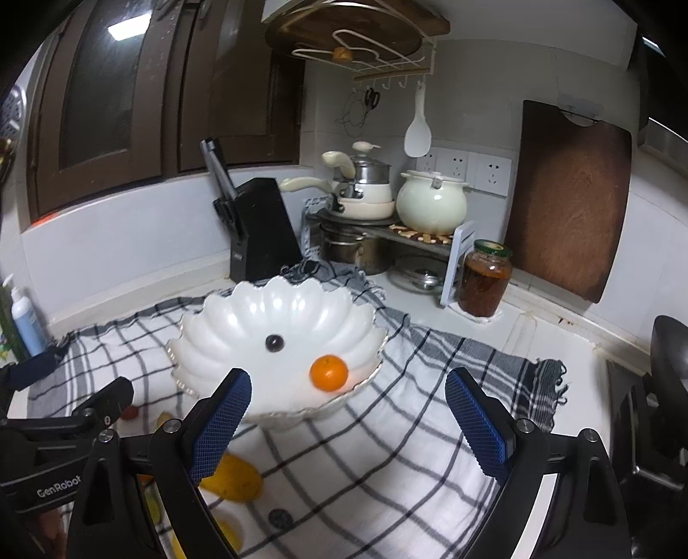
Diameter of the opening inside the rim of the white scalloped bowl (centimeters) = 27.3
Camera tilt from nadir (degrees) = 65
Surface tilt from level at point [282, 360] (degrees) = 3
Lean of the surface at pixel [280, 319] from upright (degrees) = 53
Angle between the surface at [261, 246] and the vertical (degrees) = 1
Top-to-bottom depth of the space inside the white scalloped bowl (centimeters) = 6.1
